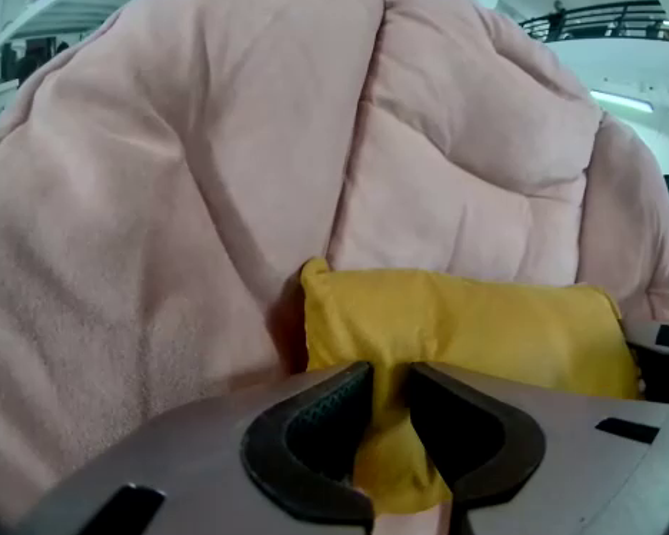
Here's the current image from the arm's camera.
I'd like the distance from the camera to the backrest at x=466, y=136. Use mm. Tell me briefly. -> The depth of the backrest at x=466, y=136 is 163 millimeters.
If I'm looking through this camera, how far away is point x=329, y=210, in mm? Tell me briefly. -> The depth of point x=329, y=210 is 154 millimeters.
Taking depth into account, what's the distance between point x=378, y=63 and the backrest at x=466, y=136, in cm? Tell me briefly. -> The actual distance between point x=378, y=63 and the backrest at x=466, y=136 is close to 10.9 centimeters.
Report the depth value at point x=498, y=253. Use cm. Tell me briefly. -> In camera coordinates, point x=498, y=253 has a depth of 19.2 centimeters.
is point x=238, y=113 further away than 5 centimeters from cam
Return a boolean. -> true
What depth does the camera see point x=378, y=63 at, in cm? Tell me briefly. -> Point x=378, y=63 sits 14.7 centimeters from the camera.
